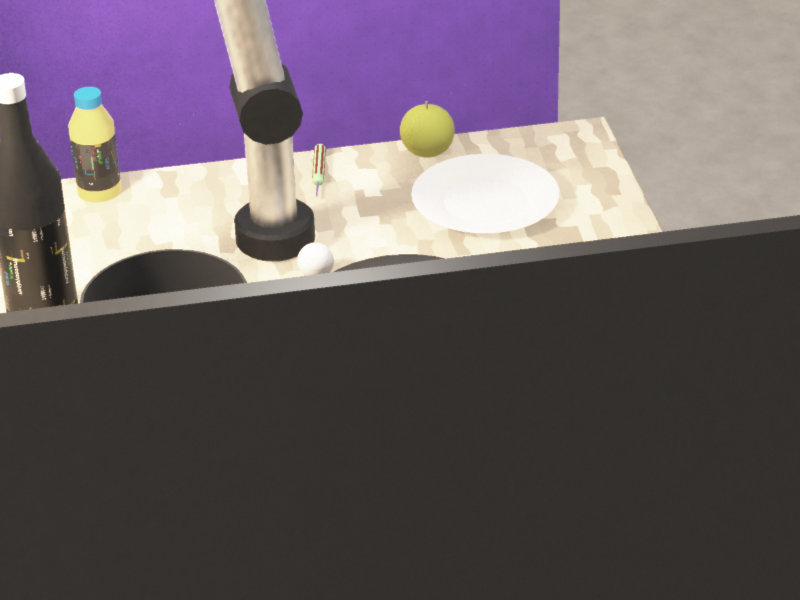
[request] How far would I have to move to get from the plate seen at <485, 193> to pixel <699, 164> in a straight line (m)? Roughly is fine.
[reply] 1.6 meters
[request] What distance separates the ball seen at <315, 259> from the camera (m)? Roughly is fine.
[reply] 2.3 meters
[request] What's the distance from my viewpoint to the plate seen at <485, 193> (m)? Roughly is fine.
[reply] 2.5 meters
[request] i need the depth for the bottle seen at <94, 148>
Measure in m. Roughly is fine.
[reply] 2.4 meters
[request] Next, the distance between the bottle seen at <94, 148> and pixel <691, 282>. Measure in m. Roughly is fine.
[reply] 0.9 meters
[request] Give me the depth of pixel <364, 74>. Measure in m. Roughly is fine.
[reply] 2.8 meters
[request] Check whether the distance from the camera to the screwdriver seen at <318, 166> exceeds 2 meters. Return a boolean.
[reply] true
